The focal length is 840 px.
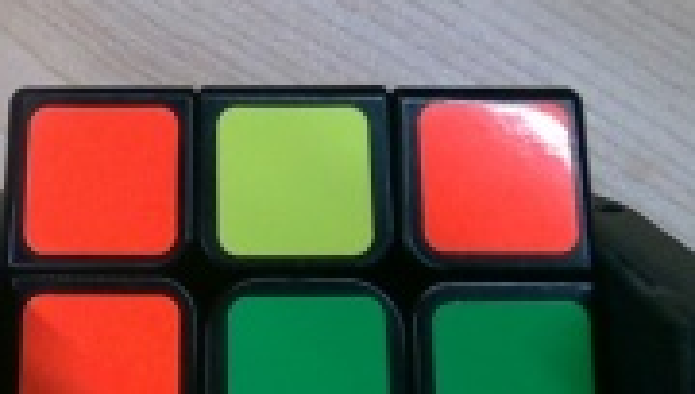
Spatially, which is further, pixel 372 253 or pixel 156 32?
pixel 156 32

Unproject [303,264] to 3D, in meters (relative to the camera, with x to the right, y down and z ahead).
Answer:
(-0.004, 0.006, 0.076)

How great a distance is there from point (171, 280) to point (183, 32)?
0.246ft

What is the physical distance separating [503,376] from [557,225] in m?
0.015

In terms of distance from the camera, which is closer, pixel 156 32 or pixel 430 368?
pixel 430 368

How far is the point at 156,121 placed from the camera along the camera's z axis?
76 mm

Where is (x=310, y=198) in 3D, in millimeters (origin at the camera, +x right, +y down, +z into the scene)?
(-4, 0, 77)

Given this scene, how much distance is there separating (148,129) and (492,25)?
86 mm

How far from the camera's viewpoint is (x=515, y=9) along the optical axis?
0.485ft

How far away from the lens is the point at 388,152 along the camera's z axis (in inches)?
3.11

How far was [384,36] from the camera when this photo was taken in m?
0.143

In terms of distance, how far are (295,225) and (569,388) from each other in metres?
0.028

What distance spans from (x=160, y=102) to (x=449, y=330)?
0.109 feet

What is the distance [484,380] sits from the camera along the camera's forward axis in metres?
0.077

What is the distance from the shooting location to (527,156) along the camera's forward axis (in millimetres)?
81

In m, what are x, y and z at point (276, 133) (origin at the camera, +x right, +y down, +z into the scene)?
(-0.007, -0.006, 0.078)

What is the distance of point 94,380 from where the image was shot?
71 mm

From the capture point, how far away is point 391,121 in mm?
80

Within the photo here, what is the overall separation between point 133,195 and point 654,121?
0.333 ft

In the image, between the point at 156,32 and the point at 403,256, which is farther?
the point at 156,32

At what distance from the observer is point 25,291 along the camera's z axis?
72mm
